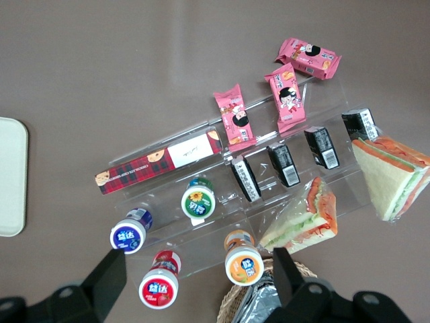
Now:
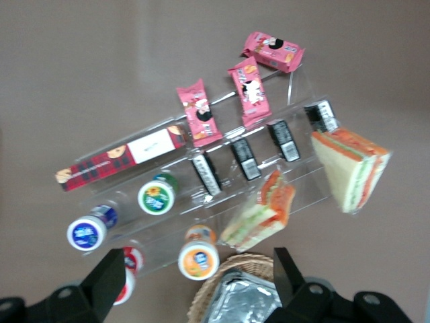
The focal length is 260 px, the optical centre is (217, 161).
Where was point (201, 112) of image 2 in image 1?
[238, 118]
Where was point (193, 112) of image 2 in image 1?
[230, 117]
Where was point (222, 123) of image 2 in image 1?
[255, 128]
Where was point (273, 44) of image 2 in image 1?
[310, 50]
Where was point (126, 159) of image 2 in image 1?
[165, 164]
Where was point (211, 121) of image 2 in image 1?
[248, 126]
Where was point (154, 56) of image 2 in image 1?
[189, 61]
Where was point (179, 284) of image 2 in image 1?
[206, 287]
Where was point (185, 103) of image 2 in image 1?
[223, 109]
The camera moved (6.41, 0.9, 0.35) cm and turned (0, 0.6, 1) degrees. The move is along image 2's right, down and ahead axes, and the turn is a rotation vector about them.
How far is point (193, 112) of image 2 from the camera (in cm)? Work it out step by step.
Same point in image 1: (230, 117)
Lens distortion: small
Corrected for the turn = (230, 117) rotated by (0, -0.6, -1) degrees = (227, 117)
Shift in x = 227 - 193 = 34 px
Pixels from centre = 227 - 217 = 10 px
Depth = (focal length · move right - pixels from centre · move ahead) / shift = (260 · 6.41 - 10 · 0.35) / 34 = (1666.6 - 3.5) / 34 = 1663.1 / 34 = 48.9 cm
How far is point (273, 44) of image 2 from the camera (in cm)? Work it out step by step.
Same point in image 1: (310, 50)
Lens distortion: small
Corrected for the turn = (310, 50) rotated by (0, -0.6, -1) degrees = (305, 49)
Shift in x = 305 - 273 = 32 px
Pixels from centre = 305 - 217 = 88 px
Depth = (focal length · move right - pixels from centre · move ahead) / shift = (260 · 6.41 - 88 · 0.35) / 32 = (1666.6 - 30.8) / 32 = 1635.8 / 32 = 51.1 cm
